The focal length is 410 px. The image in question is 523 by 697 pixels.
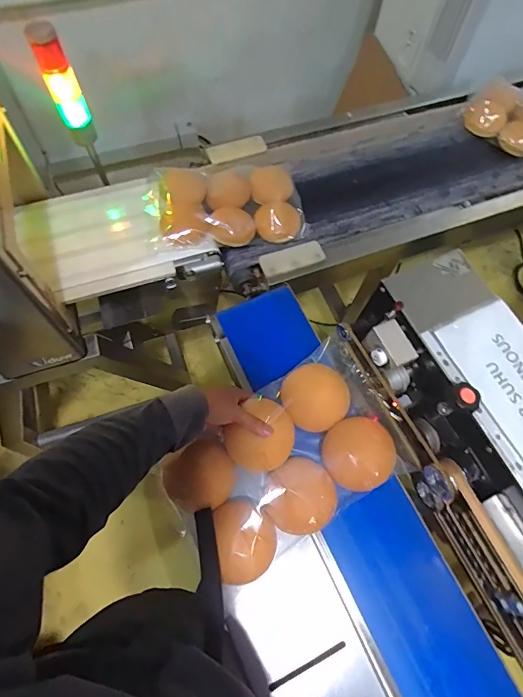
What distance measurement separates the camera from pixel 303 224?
86.3cm

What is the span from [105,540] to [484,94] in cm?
162.6

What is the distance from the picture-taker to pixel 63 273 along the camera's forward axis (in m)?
0.795

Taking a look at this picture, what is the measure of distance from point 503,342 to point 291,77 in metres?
1.652

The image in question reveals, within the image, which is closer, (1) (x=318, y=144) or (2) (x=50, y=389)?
(1) (x=318, y=144)

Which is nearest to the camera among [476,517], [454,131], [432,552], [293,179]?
[476,517]

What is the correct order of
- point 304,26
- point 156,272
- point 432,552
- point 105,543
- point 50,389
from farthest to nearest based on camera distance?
1. point 304,26
2. point 50,389
3. point 105,543
4. point 156,272
5. point 432,552

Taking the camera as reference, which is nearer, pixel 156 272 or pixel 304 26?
pixel 156 272

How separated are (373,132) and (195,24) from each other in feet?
3.011

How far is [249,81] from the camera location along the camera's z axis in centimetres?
166.2

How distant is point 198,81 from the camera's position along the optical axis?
5.169 feet

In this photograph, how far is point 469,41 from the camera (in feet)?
3.514

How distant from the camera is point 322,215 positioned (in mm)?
896

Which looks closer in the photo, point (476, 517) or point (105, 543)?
point (476, 517)

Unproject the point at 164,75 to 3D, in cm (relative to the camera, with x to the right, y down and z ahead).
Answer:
(-35.6, -100.3, 149.1)

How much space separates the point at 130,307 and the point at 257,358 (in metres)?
0.621

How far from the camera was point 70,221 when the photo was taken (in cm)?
89.2

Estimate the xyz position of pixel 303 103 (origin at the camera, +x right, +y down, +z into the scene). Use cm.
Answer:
(18.7, -108.2, 179.3)

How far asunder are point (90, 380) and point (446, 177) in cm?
126.8

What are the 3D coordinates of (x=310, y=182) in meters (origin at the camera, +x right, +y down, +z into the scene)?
(0.113, -0.379, 0.925)

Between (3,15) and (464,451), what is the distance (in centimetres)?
139.5

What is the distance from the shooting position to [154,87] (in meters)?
1.499

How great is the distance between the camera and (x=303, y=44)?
1.655m
